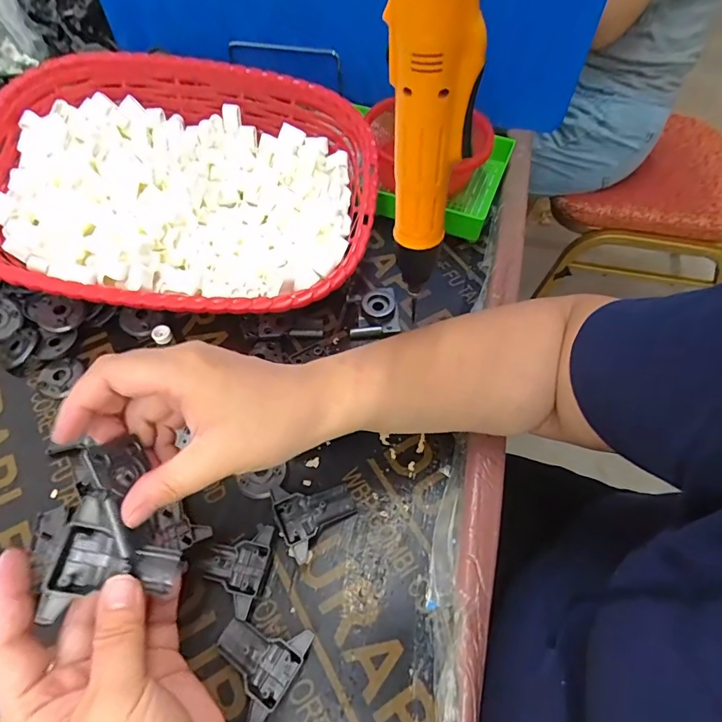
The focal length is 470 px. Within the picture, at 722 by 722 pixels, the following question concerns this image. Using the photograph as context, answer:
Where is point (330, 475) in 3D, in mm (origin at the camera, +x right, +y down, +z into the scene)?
(-25, 92, 379)

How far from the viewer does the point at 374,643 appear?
1.038ft

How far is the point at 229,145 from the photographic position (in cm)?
48.9

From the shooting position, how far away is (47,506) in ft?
1.19

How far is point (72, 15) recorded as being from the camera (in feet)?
2.13

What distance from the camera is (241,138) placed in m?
0.49

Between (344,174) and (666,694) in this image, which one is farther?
(344,174)

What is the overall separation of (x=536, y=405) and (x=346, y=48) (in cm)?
48.1

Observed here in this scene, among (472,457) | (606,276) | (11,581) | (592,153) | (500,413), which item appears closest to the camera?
(11,581)

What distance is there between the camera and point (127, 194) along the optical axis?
43.0 centimetres

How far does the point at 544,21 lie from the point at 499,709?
1.977 ft

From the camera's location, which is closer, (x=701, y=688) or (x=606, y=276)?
(x=701, y=688)

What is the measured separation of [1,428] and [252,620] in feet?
0.90

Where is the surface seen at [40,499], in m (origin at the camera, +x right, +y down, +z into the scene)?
(-0.251, 0.108, 0.367)

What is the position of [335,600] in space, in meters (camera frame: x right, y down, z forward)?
(-0.018, 0.168, 0.331)

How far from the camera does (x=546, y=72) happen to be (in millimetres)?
593

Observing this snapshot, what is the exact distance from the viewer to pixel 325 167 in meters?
0.48

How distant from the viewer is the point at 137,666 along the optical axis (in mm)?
222

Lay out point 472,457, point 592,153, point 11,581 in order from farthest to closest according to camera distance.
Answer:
point 592,153 > point 472,457 > point 11,581

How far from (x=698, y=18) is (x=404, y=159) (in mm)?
877

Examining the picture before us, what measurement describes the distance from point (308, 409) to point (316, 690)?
18.5cm

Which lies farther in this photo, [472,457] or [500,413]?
[472,457]

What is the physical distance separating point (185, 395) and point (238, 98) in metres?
0.38
